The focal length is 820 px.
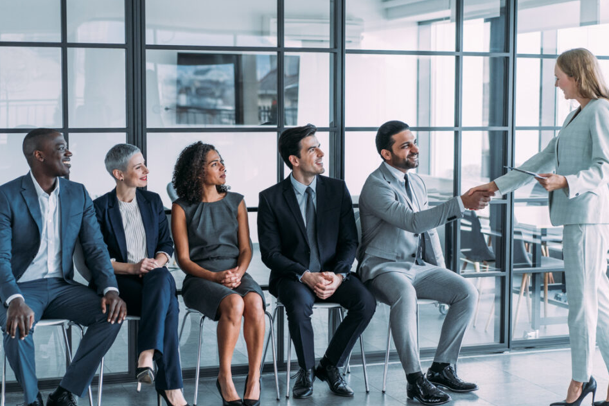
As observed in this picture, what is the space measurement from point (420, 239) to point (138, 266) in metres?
1.51

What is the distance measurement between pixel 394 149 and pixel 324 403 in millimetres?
1382

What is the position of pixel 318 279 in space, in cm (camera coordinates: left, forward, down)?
(-7, 419, 39)

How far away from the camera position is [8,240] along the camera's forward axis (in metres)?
3.82

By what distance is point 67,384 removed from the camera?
12.5 ft

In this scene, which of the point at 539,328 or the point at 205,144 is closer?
the point at 205,144

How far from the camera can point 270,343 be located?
4830 millimetres

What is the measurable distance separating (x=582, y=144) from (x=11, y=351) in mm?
2807

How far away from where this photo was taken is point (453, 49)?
16.2 ft

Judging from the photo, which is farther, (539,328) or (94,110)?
(539,328)

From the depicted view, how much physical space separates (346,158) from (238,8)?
1.05m

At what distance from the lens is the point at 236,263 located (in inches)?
170

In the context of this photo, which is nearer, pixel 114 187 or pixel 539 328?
pixel 114 187

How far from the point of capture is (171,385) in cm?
390

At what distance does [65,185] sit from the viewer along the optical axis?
13.1ft

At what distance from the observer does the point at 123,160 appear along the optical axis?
13.7 ft

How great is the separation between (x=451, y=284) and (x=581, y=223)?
0.77 meters

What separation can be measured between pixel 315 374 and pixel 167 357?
85 centimetres

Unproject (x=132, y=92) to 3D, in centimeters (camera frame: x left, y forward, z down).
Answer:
(91, 437, -59)

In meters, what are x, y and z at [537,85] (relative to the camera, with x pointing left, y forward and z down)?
(-1.45, 5.12, -0.73)

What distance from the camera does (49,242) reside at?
13.0ft
